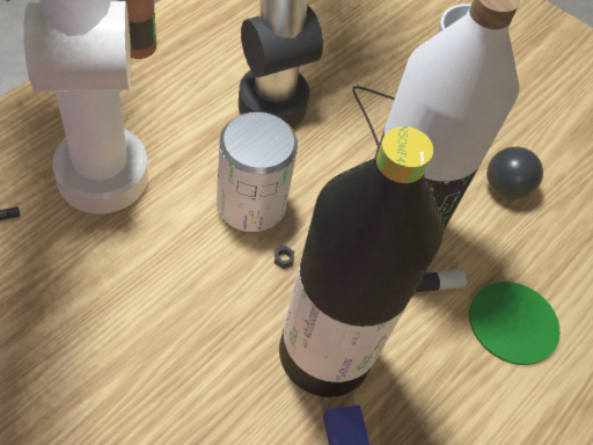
What distance separates the nut @ <284, 252> from the can @ <255, 170>?
a: 1.1 cm
b: 5.1 cm
c: 11.2 cm
d: 2.3 cm

c

Straight-line distance, the spot at pixel <401, 253> to the ball @ <514, 173>?
a: 35.1 cm
b: 5.1 cm
c: 18.5 cm
d: 9.7 cm

a

What is the distance between the spot at pixel <173, 145> and the spot at pixel <440, 192>, measured point to point?
a: 31.4 cm
b: 14.5 cm

a

Which has the lower depth value, the ball @ <514, 173> or the can @ <255, 170>?
a: the ball
b: the can

b

How far from the camera would you say the nut @ <284, 252> is?
a: 138.7 cm
b: 39.5 cm
c: 74.0 cm
d: 21.1 cm

c

depth of the spot at pixel <118, 199>
a: 292.6 cm
b: 146.0 cm
c: 72.9 cm

c

